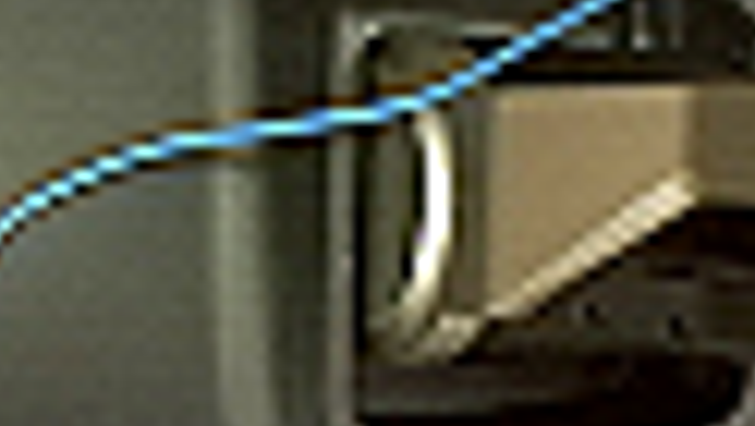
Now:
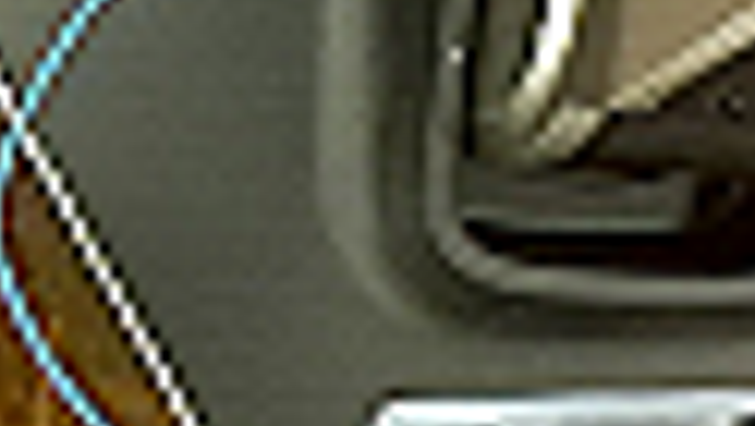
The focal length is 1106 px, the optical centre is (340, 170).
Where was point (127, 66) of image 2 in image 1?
[27, 299]
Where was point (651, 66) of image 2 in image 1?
[516, 281]
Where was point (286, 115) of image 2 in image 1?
[183, 333]
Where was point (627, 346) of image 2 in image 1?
out of view
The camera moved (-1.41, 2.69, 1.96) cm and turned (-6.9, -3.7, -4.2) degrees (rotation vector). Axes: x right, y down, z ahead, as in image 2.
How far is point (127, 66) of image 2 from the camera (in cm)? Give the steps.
Match in image 1: (27, 299)
Lens distortion: small
Without the rotation = (27, 299) rotated by (6.9, 3.7, 4.2) degrees = (101, 144)
Shift in y = 144 − 66 = 78 px
Pixels from centre = 144 − 170 = -26 px
Depth = (focal length × move down − pixels from centre × move ahead) / shift = (1106 × 2.69 − (-26) × 1.96) / 78 = (2975.14 − (-50.96)) / 78 = 3026.1 / 78 = 38.8 cm
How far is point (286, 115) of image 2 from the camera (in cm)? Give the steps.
Match in image 1: (183, 333)
Lens distortion: small
Without the rotation = (183, 333) rotated by (6.9, 3.7, 4.2) degrees = (250, 189)
Shift in y = 189 − 115 = 74 px
Pixels from centre = 189 − 170 = 19 px
Depth = (focal length × move down − pixels from centre × move ahead) / shift = (1106 × 2.69 − 19 × 1.96) / 74 = (2975.14 − 37.24) / 74 = 2937.9 / 74 = 39.7 cm
